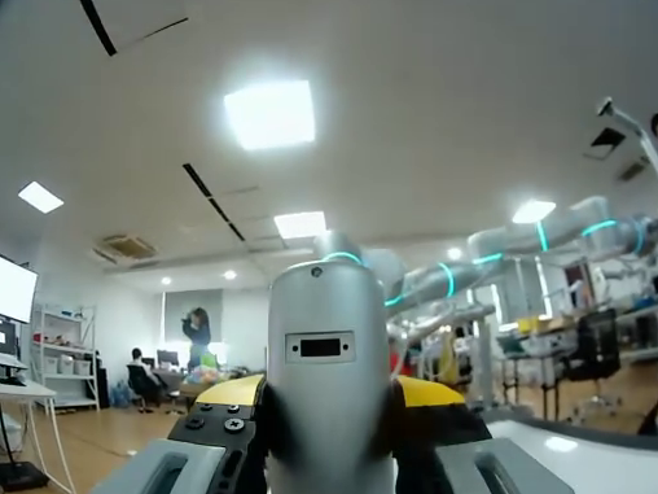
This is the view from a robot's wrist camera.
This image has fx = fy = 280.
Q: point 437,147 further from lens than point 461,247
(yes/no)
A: No.
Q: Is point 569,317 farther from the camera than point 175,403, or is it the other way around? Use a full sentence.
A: Measured from the camera, the farther of point 569,317 and point 175,403 is point 175,403.
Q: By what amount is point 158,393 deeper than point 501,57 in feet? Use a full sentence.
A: The distance from the camera to point 158,393 exceeds that to point 501,57 by 7.2 feet.
